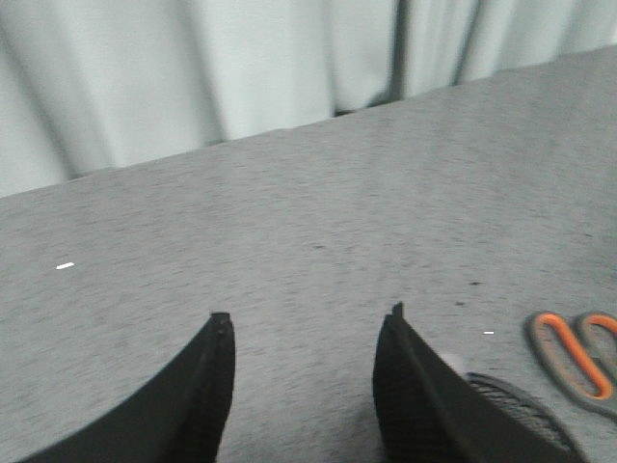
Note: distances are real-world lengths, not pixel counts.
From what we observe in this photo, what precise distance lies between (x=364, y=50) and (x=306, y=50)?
115 millimetres

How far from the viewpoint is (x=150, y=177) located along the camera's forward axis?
445 millimetres

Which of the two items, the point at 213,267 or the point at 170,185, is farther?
the point at 170,185

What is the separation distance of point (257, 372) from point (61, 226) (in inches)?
8.22

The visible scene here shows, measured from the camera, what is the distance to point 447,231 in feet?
1.39

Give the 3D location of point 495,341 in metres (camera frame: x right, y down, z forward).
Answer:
(0.136, 0.094, 0.349)

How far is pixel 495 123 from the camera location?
0.55m

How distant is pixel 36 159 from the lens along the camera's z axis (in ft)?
1.33

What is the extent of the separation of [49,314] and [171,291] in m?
0.08

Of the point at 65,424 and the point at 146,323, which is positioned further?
the point at 146,323

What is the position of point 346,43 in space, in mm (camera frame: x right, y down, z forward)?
(42, -187, 529)

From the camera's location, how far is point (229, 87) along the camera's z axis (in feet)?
1.50

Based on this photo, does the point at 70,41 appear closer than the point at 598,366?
No

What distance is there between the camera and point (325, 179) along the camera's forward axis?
1.513 feet

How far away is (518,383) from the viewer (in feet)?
1.07

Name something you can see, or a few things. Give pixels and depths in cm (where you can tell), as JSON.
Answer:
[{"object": "scissors", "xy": [574, 352], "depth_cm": 33.7}, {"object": "bin", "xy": [511, 405]}]

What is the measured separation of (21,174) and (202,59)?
0.18 meters

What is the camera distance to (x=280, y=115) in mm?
499
